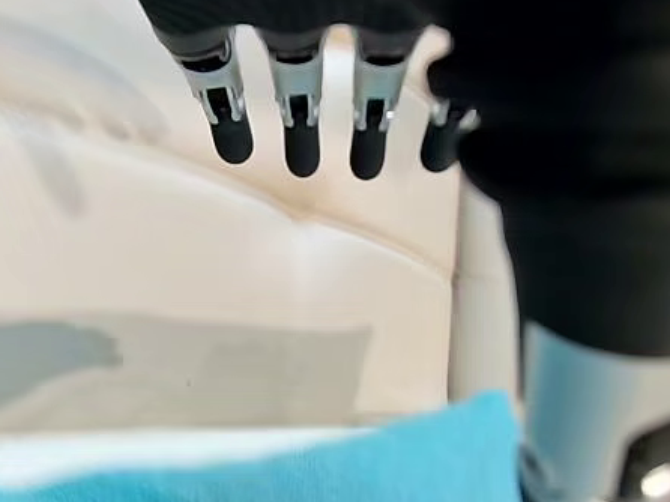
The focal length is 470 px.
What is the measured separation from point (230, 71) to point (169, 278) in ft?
0.546

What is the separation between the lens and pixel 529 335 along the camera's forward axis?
72 millimetres

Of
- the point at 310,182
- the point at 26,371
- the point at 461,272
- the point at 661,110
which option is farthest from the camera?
the point at 461,272

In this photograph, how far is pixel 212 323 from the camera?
30.5 cm

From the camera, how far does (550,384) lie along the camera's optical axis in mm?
72

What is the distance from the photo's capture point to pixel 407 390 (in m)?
0.431

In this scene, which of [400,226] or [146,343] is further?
[400,226]

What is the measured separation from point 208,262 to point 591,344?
266 millimetres

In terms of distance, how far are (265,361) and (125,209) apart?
0.435 ft

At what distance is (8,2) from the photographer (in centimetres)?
24.3

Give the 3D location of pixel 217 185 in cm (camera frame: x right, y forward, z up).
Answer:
(-7.5, 30.9, 4.2)

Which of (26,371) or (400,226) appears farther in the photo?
(400,226)

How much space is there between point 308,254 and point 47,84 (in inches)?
7.34

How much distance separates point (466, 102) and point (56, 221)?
24.6cm

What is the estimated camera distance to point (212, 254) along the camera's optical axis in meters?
0.306

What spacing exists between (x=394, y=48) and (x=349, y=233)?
259 mm

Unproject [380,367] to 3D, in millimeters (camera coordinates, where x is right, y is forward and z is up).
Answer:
(40, 409, -101)

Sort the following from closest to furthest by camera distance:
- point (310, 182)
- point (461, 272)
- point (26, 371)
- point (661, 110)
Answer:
point (661, 110)
point (26, 371)
point (310, 182)
point (461, 272)

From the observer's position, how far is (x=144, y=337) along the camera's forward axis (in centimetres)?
27.7

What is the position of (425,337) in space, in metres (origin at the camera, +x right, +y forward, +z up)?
(0.088, 0.453, -0.084)

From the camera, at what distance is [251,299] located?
0.324 metres

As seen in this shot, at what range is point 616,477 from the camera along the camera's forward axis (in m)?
0.074

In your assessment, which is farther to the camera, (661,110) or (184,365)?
(184,365)
